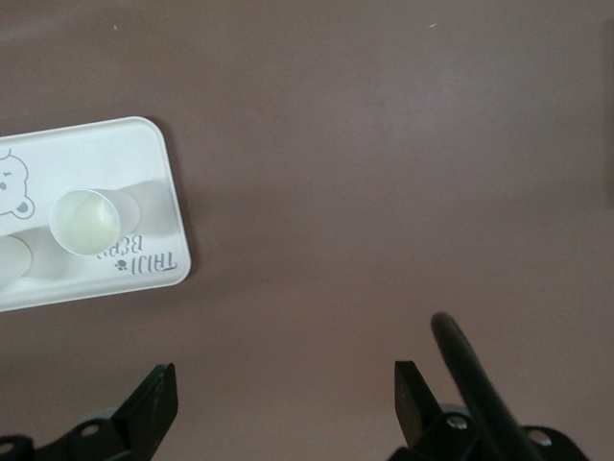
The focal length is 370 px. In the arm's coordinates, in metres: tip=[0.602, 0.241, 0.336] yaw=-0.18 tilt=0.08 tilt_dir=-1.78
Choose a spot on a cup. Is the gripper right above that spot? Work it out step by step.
Cup: pixel (86, 219)
Spot straight below the gripper: (298, 227)
Offset right in the picture ≈ -0.267 m
Offset up in the picture ≈ 0.019 m
Picture right, in the arm's axes = (cos(yaw), sin(yaw)) = (cos(-0.18), sin(-0.18)) = (0.984, -0.179)
Picture up, in the arm's axes = (-sin(yaw), cos(yaw)) = (0.179, 0.984)
Move = offset right · picture right + offset up · picture up = -0.267 · (0.984, -0.179) + 0.019 · (0.179, 0.984) = (-0.259, 0.066) m
Target = tip + move = (0.602, 0.241) + (-0.259, 0.066) = (0.343, 0.307) m
Length of the move = √((-0.259)² + 0.066²) = 0.267 m
Lined up (within 0.02 m)? 0.267 ≥ 0.02, so no
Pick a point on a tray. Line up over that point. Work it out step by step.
Tray: pixel (125, 144)
Spot straight below the gripper: (298, 227)
Offset right in the picture ≈ -0.219 m
Offset up in the picture ≈ 0.111 m
Picture right, in the arm's axes = (cos(yaw), sin(yaw)) = (cos(-0.18), sin(-0.18)) = (0.984, -0.179)
Picture up, in the arm's axes = (-sin(yaw), cos(yaw)) = (0.179, 0.984)
Move = offset right · picture right + offset up · picture up = -0.219 · (0.984, -0.179) + 0.111 · (0.179, 0.984) = (-0.196, 0.148) m
Target = tip + move = (0.602, 0.241) + (-0.196, 0.148) = (0.406, 0.389) m
Length of the move = √((-0.196)² + 0.148²) = 0.246 m
Lined up to begin with (within 0.02 m)? 0.246 ≥ 0.02, so no
